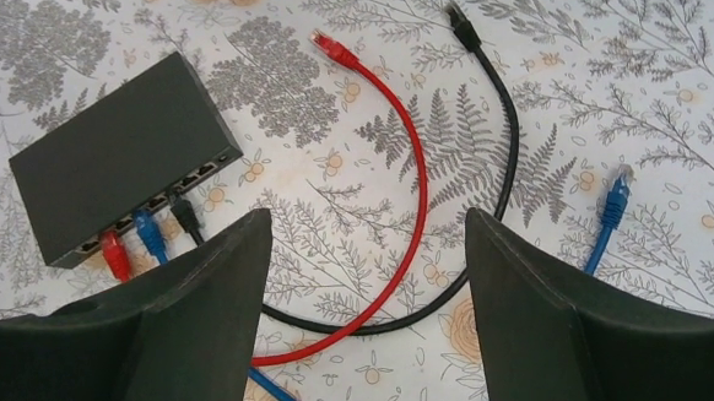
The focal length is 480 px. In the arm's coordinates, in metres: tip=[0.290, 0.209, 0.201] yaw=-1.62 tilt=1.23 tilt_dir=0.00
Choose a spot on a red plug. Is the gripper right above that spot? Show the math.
Red plug: pixel (331, 48)
Going straight down, the gripper lands at: (415, 282)
Error right in the picture ~ -0.059 m
Error up in the picture ~ 0.177 m
Picture right, in the arm's axes = (cos(yaw), sin(yaw)) = (cos(-1.62), sin(-1.62)) = (-0.049, -0.999)
Picture up, in the arm's axes = (-sin(yaw), cos(yaw)) = (0.999, -0.049)
Move = error right * picture right + error up * picture up = -0.059 * (-0.049, -0.999) + 0.177 * (0.999, -0.049) = (0.180, 0.050) m
Goal = tip + move = (0.290, 0.209) + (0.180, 0.050) = (0.470, 0.259) m
Distance to move = sqrt(0.180**2 + 0.050**2) = 0.187 m
Lined up (within 0.02 m)? 0.187 >= 0.02, so no
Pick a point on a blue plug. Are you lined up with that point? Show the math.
Blue plug: pixel (146, 227)
Going straight down, the gripper lands at: (415, 282)
Error right in the picture ~ -0.192 m
Error up in the picture ~ 0.040 m
Picture right, in the arm's axes = (cos(yaw), sin(yaw)) = (cos(-1.62), sin(-1.62)) = (-0.049, -0.999)
Picture up, in the arm's axes = (-sin(yaw), cos(yaw)) = (0.999, -0.049)
Move = error right * picture right + error up * picture up = -0.192 * (-0.049, -0.999) + 0.040 * (0.999, -0.049) = (0.049, 0.190) m
Goal = tip + move = (0.290, 0.209) + (0.049, 0.190) = (0.339, 0.399) m
Distance to move = sqrt(0.049**2 + 0.190**2) = 0.196 m
Lined up (within 0.02 m)? 0.196 >= 0.02, so no
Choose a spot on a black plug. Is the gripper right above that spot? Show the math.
Black plug: pixel (463, 27)
Going straight down, the gripper lands at: (415, 282)
Error right in the picture ~ 0.044 m
Error up in the picture ~ 0.188 m
Picture right, in the arm's axes = (cos(yaw), sin(yaw)) = (cos(-1.62), sin(-1.62)) = (-0.049, -0.999)
Picture up, in the arm's axes = (-sin(yaw), cos(yaw)) = (0.999, -0.049)
Move = error right * picture right + error up * picture up = 0.044 * (-0.049, -0.999) + 0.188 * (0.999, -0.049) = (0.186, -0.053) m
Goal = tip + move = (0.290, 0.209) + (0.186, -0.053) = (0.476, 0.156) m
Distance to move = sqrt(0.186**2 + (-0.053)**2) = 0.193 m
Lined up (within 0.02 m)? 0.193 >= 0.02, so no
